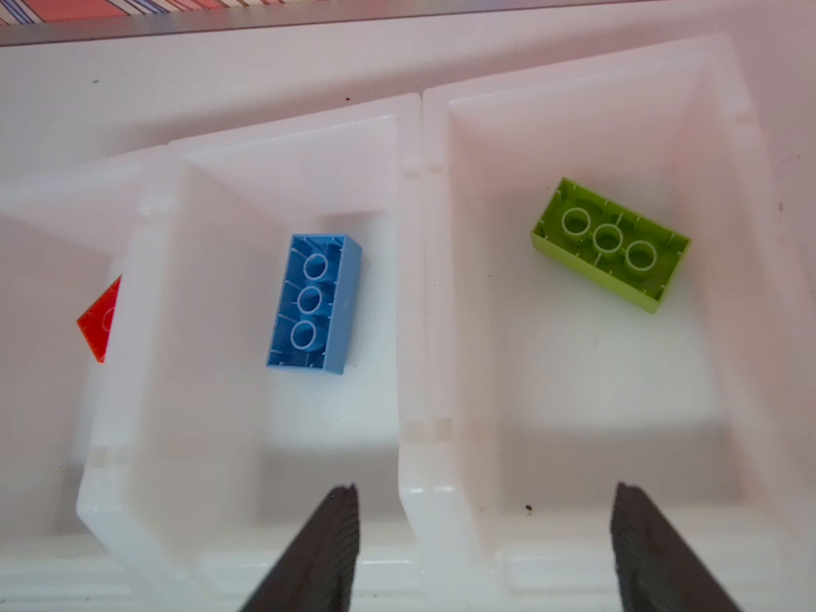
If a vertical line swept across the image from right to left, which would it hit last: the green brick at (609,255) or the blue lego at (319,282)? -> the blue lego
To stop the green brick at (609,255) from being pushed sideways into the blue lego at (319,282), which side of the green brick at (609,255) should a stopper go on, left or right, as the camera sees it? -> left
